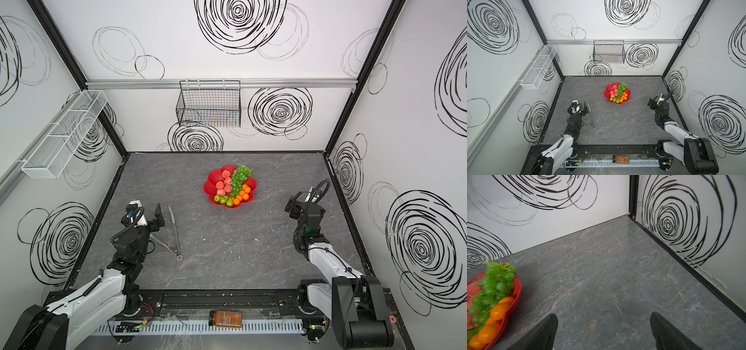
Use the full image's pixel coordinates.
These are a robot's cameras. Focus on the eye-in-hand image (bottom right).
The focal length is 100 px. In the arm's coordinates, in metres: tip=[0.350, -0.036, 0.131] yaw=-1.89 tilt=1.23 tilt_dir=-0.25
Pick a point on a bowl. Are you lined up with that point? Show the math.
Bowl: at (518, 288)
Where the gripper would land if it went straight down: (616, 339)
Offset right in the picture: about -0.240 m
Offset up in the picture: about 0.098 m
Picture right, in the arm's axes = (cos(yaw), sin(yaw)) = (cos(-1.89), sin(-1.89)) = (-0.314, -0.949)
Picture up, in the arm's axes = (-sin(yaw), cos(yaw)) = (0.949, -0.314)
Move = offset right * picture right + offset up * picture up = -0.240 * (-0.314, -0.949) + 0.098 * (0.949, -0.314) = (0.168, 0.197) m
Goal = tip + move = (0.350, -0.036) + (0.168, 0.197) = (0.518, 0.161) m
Length of the move = sqrt(0.168^2 + 0.197^2) = 0.259 m
Lined up (within 0.02 m)? 0.259 >= 0.02, so no
